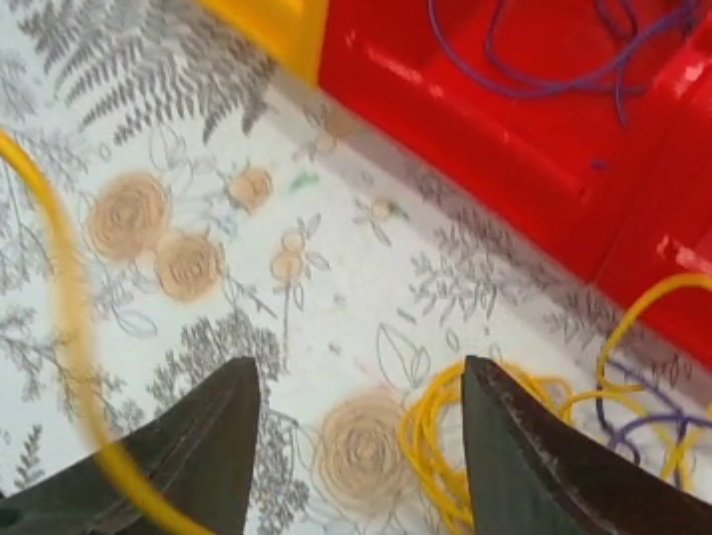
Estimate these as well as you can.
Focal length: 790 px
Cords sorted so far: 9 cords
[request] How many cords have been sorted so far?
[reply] So far, 9 cords have been sorted.
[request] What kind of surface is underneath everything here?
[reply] It is a white surface printed with grey ferns and leaves and tan round flowers.
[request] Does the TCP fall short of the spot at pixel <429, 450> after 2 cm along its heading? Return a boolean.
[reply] True
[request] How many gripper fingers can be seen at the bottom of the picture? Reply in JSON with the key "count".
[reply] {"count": 2}
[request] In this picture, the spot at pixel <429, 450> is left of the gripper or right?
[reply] right
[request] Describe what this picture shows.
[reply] A gripper's dark fingers are above a patterned surface with yellow and purple cords lying loose, next to red and yellow plastic containers, one of which has purple cord inside.
